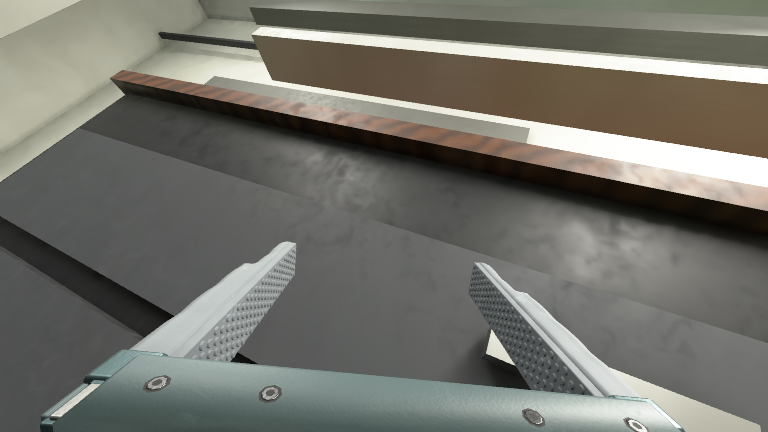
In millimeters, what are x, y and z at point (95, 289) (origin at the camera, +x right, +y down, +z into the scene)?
(-436, 111, 437)

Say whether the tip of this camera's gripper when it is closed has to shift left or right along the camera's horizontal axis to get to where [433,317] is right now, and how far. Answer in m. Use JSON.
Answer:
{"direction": "right", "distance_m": 0.057}

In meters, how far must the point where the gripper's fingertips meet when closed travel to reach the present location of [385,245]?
0.186

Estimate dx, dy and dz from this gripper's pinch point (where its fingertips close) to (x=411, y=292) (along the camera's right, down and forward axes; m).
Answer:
(0.033, 0.055, 0.145)

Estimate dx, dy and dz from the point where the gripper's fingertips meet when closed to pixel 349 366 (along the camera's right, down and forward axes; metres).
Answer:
(-0.037, 0.125, 0.107)

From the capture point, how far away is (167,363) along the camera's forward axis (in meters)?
0.068

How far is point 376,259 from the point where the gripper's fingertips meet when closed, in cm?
17.7

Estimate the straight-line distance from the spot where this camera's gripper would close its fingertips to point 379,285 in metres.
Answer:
0.163

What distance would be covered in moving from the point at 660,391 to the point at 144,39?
3.904 m

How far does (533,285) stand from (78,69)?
3.571m

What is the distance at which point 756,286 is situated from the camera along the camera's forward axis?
1.086ft

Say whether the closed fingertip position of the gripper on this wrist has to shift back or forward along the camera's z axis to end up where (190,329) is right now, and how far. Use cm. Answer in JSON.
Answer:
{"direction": "back", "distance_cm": 10.9}

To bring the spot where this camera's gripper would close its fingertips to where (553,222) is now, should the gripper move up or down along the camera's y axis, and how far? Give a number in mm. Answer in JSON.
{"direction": "up", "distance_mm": 28}

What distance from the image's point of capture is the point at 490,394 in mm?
70

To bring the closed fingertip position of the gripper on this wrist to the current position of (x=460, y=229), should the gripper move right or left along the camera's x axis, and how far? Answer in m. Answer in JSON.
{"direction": "right", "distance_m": 0.111}

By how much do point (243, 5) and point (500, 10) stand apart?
246.9 centimetres

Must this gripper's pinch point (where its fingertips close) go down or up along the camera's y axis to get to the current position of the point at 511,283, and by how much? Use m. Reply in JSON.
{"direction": "down", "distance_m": 0.043}

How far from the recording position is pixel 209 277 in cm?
39.6

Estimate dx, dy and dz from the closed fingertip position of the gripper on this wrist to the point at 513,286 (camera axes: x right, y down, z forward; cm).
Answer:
(15.2, 4.6, 13.4)

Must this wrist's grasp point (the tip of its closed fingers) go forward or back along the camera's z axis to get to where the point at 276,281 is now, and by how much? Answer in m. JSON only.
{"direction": "back", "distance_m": 0.039}
